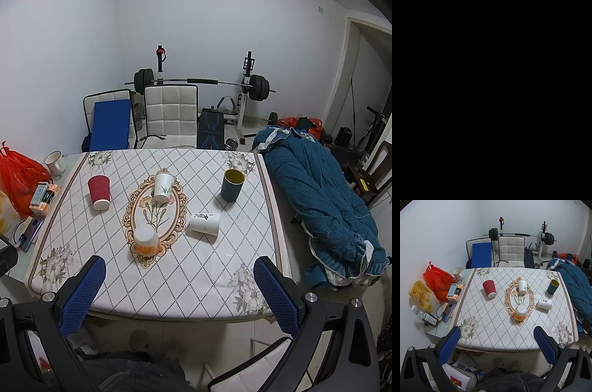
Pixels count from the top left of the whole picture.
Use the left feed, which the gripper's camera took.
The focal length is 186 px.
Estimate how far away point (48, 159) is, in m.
0.717
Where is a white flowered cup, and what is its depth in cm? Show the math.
Location: (163, 187)
Edges: (162, 203), (165, 172)
Span in pixels = sqrt((165 - 162)^2 + (203 - 172)^2) = 31 px
Real span ≈ 10.9 cm
Depth = focal length * real span / span in pixels = 186 * 10.9 / 31 = 65.4 cm
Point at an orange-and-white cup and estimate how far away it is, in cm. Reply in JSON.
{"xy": [146, 240], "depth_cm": 47.1}
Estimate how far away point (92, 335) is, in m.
0.900
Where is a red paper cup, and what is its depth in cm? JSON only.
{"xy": [99, 193], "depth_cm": 60.1}
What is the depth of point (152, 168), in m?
0.754
